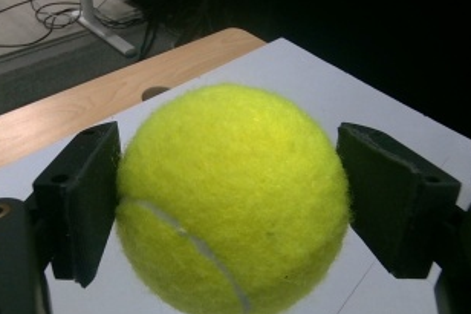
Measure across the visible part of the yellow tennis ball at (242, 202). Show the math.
Real size ≈ 6.6 cm
Opposite edges: (120, 202), (347, 202)
Size in the image = 347 - 120 = 227 px
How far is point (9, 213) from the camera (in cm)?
7.2
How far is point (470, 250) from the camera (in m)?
0.068
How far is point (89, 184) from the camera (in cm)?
8.3
